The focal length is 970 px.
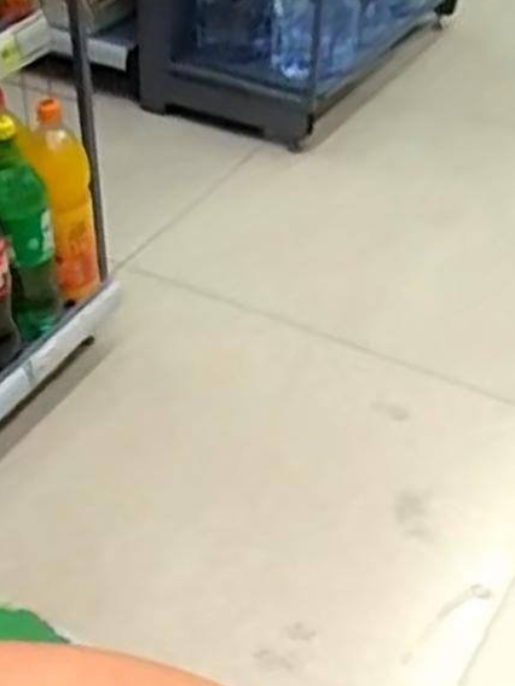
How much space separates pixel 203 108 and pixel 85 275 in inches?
30.88

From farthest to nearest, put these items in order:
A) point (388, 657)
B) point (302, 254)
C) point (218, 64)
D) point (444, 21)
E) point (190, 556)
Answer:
point (444, 21) → point (218, 64) → point (302, 254) → point (190, 556) → point (388, 657)

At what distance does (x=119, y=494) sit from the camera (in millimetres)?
1405

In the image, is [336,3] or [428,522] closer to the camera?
[428,522]

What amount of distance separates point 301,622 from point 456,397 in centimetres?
53.5

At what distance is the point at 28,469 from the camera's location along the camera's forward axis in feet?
4.581

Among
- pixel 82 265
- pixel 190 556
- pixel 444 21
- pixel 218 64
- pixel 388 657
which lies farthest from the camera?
pixel 444 21

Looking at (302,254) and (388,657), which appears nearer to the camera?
(388,657)

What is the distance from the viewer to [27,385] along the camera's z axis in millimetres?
1338

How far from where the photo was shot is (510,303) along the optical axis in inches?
74.40

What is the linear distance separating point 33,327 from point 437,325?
2.691 feet

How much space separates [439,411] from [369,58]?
104.0 centimetres

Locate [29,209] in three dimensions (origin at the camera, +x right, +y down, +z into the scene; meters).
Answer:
(-0.295, -0.170, 1.272)

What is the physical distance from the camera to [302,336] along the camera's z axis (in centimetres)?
160.6

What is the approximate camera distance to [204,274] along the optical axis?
190.6 cm

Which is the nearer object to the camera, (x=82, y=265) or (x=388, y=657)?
(x=388, y=657)

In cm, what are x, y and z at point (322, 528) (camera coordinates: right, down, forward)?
(8.7, 25.0, 130.3)

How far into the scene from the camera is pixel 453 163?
205.4 centimetres

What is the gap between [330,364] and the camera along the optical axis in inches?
61.99

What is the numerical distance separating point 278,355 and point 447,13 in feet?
4.852

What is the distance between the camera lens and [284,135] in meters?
2.112

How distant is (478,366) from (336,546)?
669 mm

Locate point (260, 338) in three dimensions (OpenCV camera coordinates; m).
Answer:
(0.002, -0.003, 1.604)
